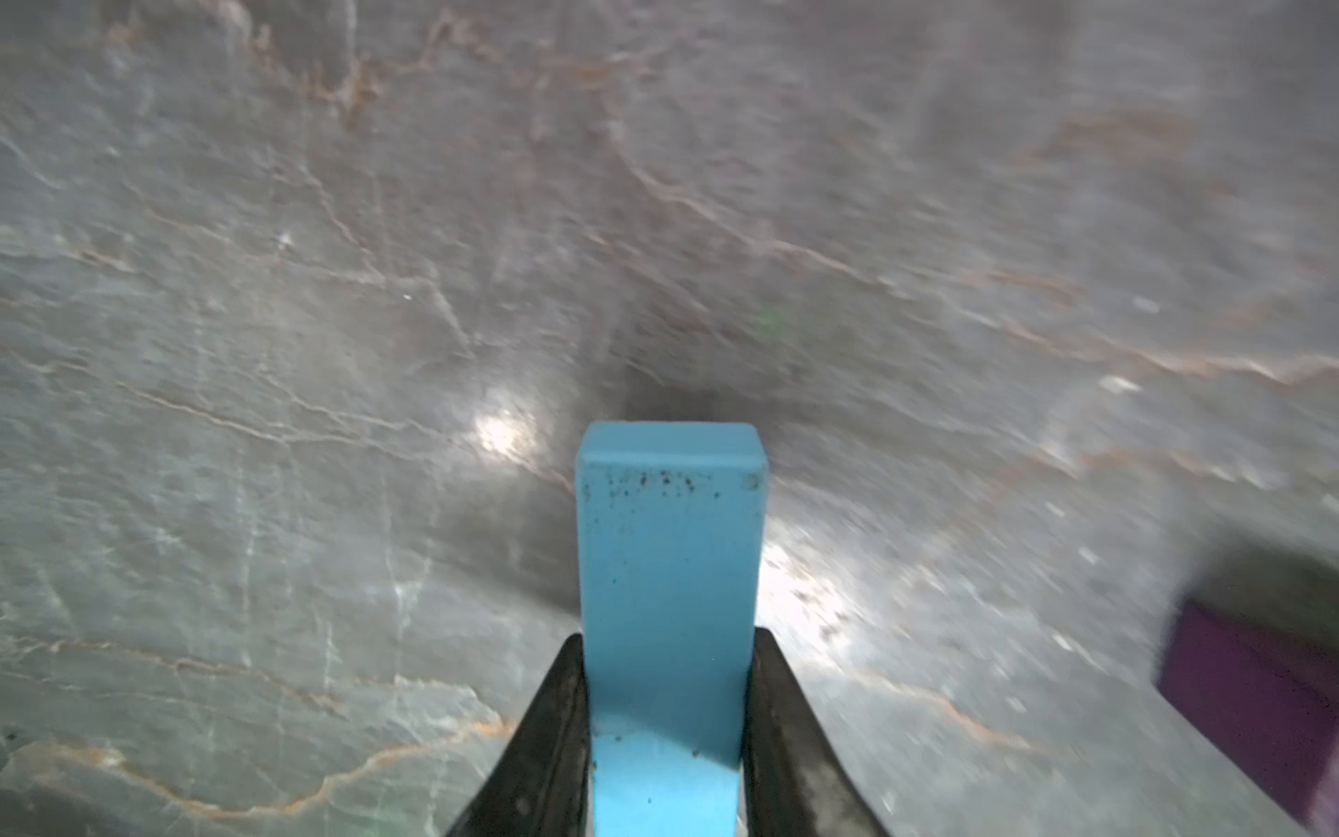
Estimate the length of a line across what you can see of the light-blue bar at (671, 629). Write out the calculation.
True span ~ 2.7 cm
Edge pixels: (583, 629), (752, 629)
Apparent span = 752 - 583 = 169 px
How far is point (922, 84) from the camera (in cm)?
7.7
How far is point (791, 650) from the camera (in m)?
0.11
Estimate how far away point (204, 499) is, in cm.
9.6
